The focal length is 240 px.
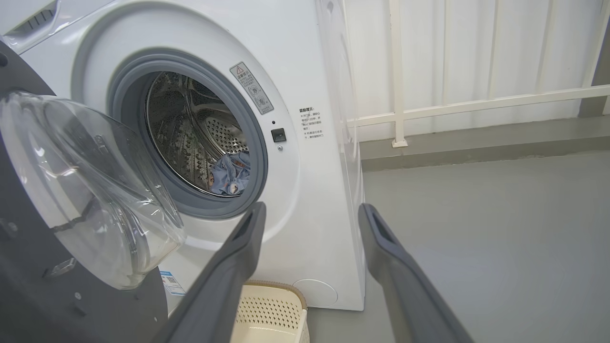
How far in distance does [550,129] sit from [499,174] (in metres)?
0.348

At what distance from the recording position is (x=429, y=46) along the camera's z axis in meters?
0.941

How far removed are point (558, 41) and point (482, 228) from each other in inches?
32.30

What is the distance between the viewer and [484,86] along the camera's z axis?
96.4cm

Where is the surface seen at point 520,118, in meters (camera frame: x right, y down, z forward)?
(0.986, -0.239, 1.029)

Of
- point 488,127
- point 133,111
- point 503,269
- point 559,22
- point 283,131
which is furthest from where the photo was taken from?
point 488,127

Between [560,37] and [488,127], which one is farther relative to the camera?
[488,127]

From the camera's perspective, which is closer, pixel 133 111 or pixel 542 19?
pixel 133 111

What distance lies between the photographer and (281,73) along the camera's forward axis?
316 mm

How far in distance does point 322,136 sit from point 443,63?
0.910 metres

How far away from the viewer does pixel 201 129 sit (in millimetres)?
747

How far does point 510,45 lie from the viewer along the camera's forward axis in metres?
0.877

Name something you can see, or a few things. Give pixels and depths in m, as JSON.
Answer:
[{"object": "low grey kerb", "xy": [477, 140], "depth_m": 1.024}]

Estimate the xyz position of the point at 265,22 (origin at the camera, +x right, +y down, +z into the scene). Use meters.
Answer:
(-0.051, -0.189, 0.291)

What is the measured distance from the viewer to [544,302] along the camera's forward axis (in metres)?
0.461

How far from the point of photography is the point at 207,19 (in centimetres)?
30.6

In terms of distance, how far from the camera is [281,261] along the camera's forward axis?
48.9cm

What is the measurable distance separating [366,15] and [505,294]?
3.368ft
